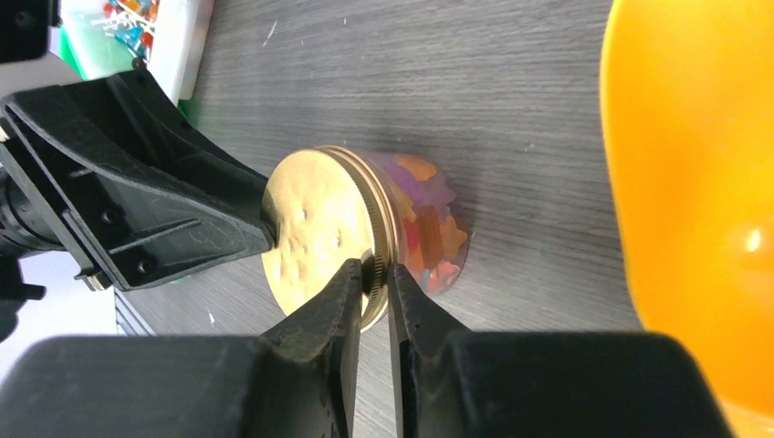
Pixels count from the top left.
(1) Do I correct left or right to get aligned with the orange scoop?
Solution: Right.
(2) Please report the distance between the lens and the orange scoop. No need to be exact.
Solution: 10 cm.
